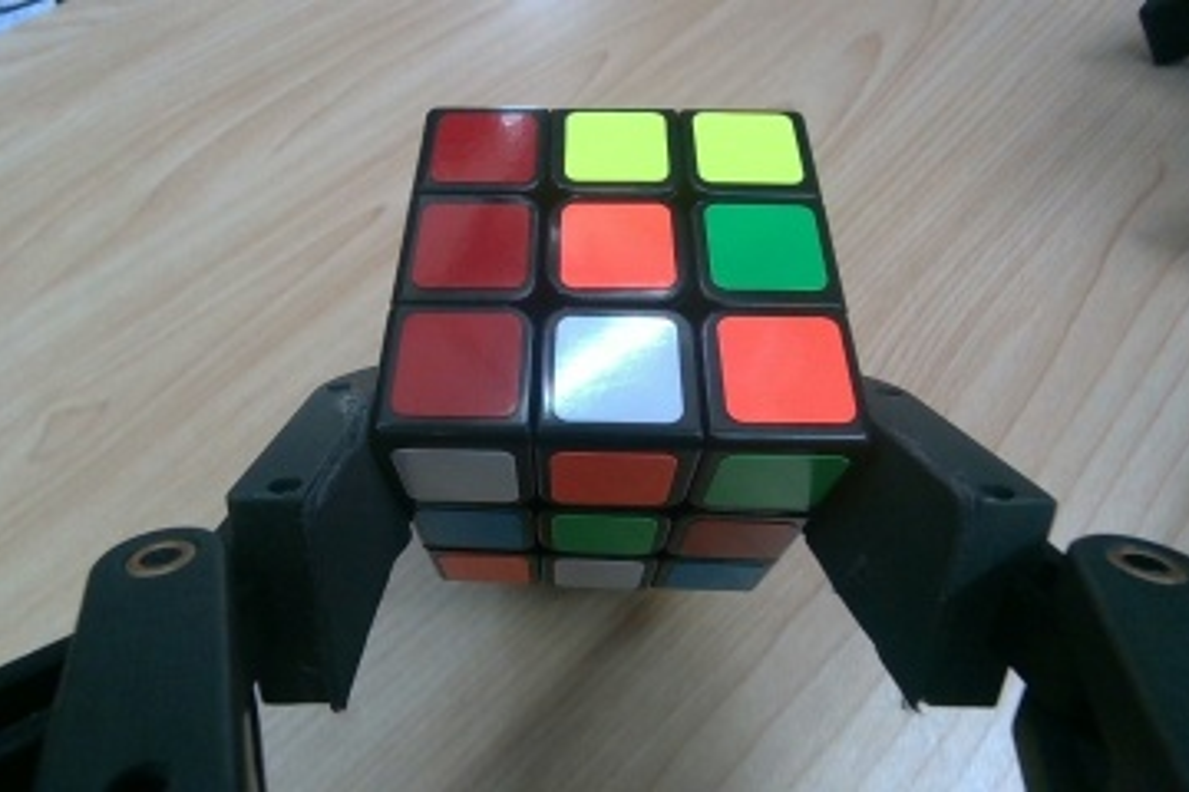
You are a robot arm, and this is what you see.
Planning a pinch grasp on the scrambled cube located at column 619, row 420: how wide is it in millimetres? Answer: 55 millimetres
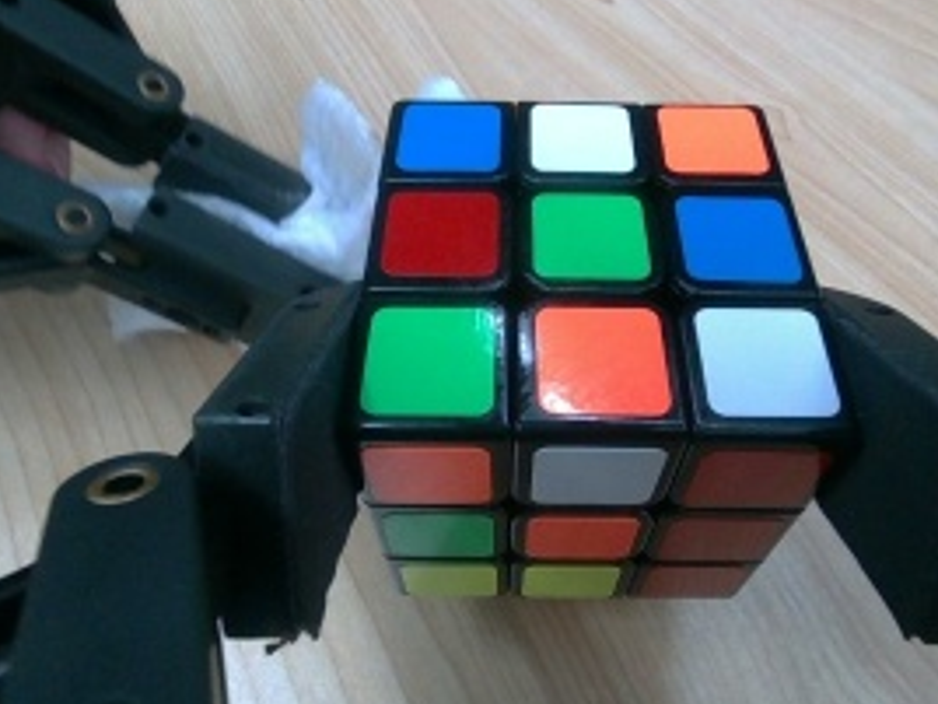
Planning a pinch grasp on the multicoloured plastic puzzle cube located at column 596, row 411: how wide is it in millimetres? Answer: 48 millimetres
